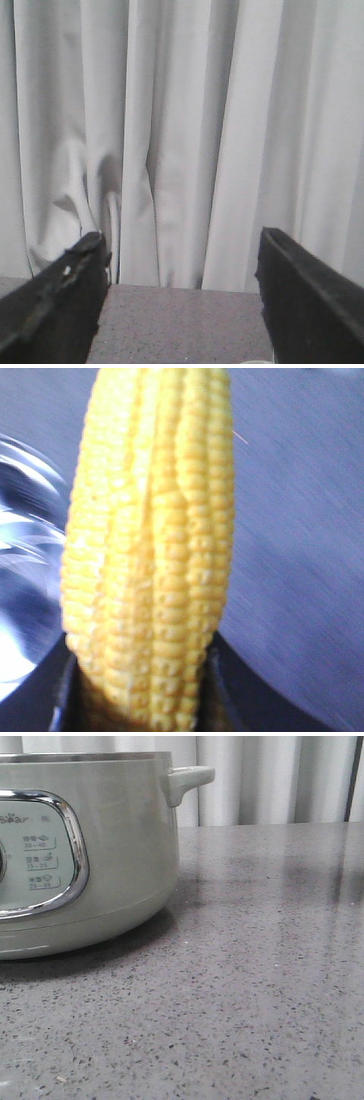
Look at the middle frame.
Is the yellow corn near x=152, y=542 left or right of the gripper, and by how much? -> right 0.4 cm
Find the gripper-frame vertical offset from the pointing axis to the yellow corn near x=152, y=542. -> up 4.3 cm
